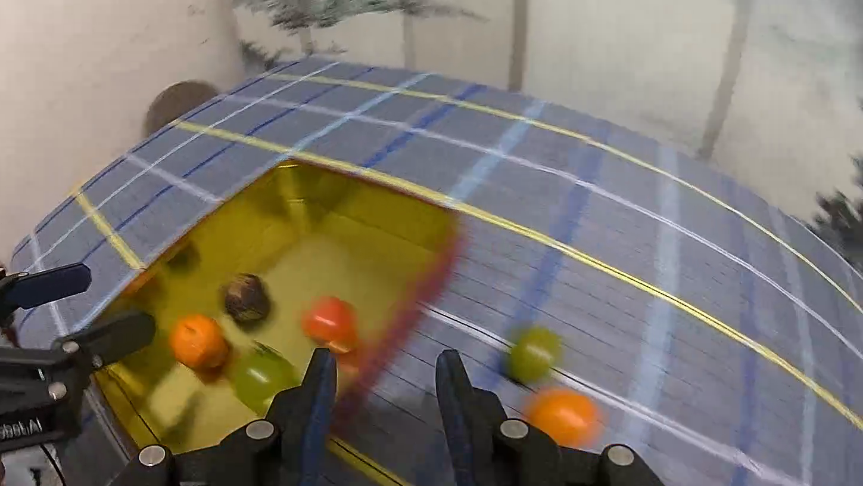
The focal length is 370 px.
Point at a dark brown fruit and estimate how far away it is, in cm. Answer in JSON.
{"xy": [246, 305], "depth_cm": 24.1}
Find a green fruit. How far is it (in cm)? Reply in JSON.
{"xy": [259, 375], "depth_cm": 18.8}
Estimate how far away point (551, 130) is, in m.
0.413
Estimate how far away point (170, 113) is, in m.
1.387
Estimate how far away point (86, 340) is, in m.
0.107
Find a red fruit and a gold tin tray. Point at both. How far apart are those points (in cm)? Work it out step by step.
Red fruit: pixel (330, 322), depth ≈ 21.9 cm
Gold tin tray: pixel (292, 243), depth ≈ 30.2 cm
Gap in the image plane ≈ 7.0 cm
Depth gap = 30.2 − 21.9 = 8.3 cm
Straight-line distance = √(gap in the image plane² + depth gap²) = √(7.0² + 8.3²) = 10.9 cm
